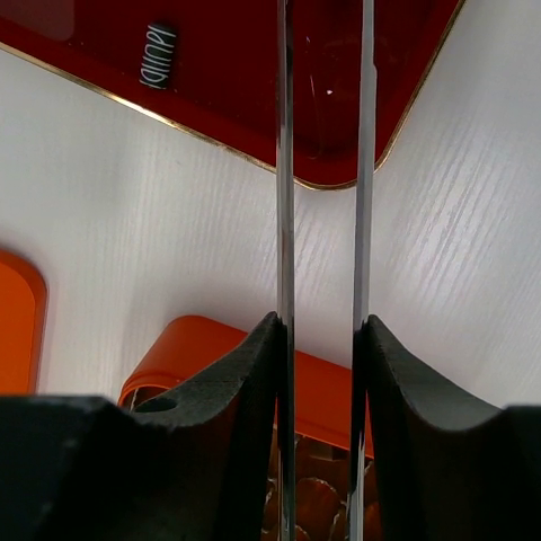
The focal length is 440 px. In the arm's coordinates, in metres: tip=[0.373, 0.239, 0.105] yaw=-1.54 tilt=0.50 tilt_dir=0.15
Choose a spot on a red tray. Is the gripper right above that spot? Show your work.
Red tray: pixel (218, 98)
Going straight down, the gripper lands at: (336, 241)
Offset right in the image ~ -0.056 m
Offset up in the image ~ 0.070 m
Image right, in the arm's axes = (cos(yaw), sin(yaw)) = (cos(-1.54), sin(-1.54)) = (0.031, -1.000)
Image up, in the arm's axes = (-sin(yaw), cos(yaw)) = (1.000, 0.031)
Move = offset right * image right + offset up * image up = -0.056 * (0.031, -1.000) + 0.070 * (1.000, 0.031) = (0.068, 0.058) m
New position = tip + move = (0.373, 0.239) + (0.068, 0.058) = (0.441, 0.297) m
Distance to move = sqrt(0.068**2 + 0.058**2) = 0.089 m
Lined up (within 0.02 m)? 0.089 >= 0.02, so no
